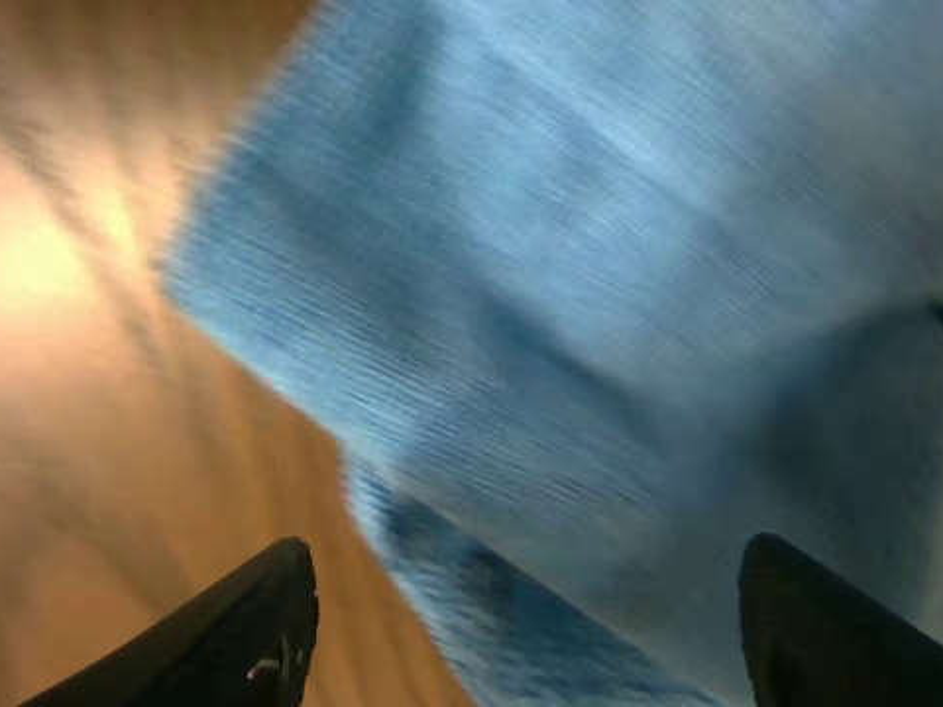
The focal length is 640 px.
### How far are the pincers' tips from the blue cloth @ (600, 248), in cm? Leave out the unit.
6.3

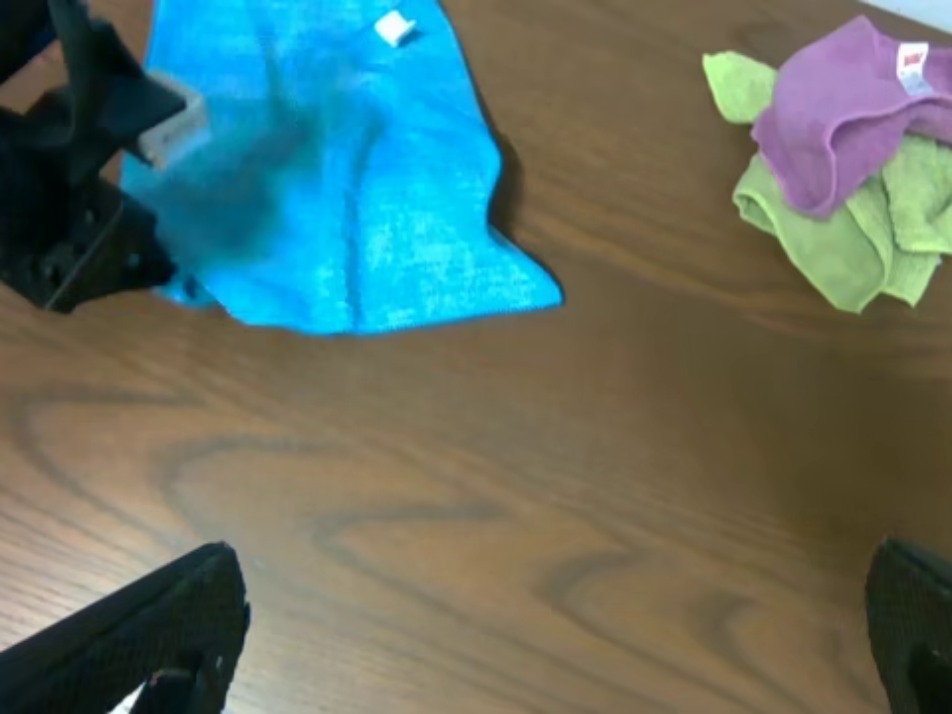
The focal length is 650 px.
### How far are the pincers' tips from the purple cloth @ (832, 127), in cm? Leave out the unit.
40.9

